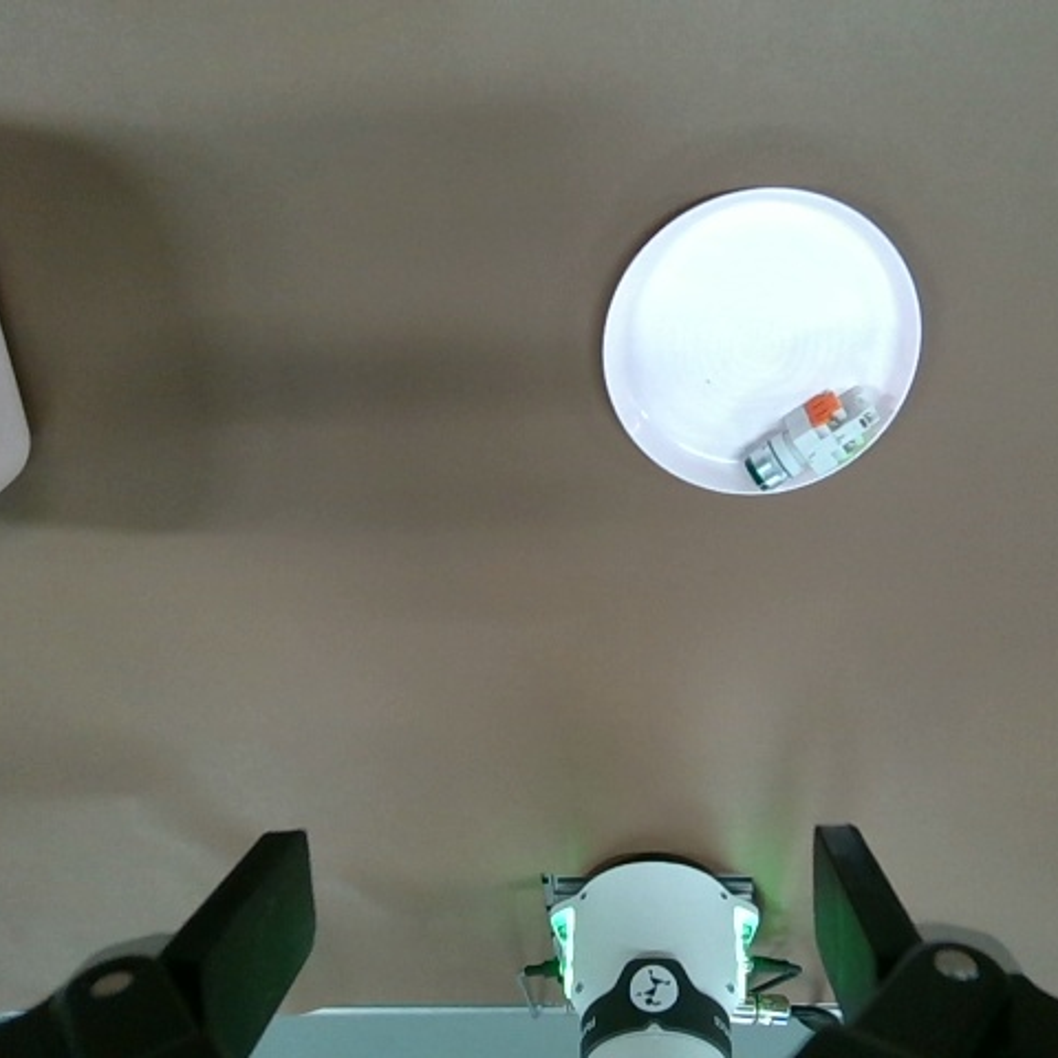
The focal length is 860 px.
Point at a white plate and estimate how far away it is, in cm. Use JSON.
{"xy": [770, 298], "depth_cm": 49.8}
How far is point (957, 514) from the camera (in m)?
0.571
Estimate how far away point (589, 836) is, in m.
0.737
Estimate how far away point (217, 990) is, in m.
0.115
